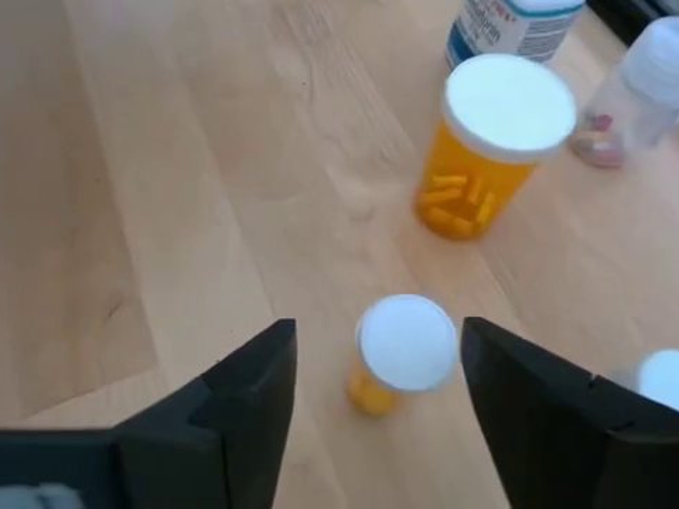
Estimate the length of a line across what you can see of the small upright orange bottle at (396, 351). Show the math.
Physical size ≈ 2.4 cm
Edges: (372, 306), (417, 390)
Size in the image = √((417 - 372)² + (390 - 306)²) = 95 px
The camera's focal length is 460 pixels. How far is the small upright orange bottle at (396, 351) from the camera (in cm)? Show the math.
Depth = focal length · physical size / size in the image = 460 · 2.4 / 95 = 11.6 cm
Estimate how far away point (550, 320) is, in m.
0.19
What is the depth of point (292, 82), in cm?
23.9
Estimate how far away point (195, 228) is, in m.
0.20
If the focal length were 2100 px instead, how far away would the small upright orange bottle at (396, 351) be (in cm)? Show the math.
Depth = focal length · physical size / size in the image = 2100 · 2.4 / 95 = 53.1 cm
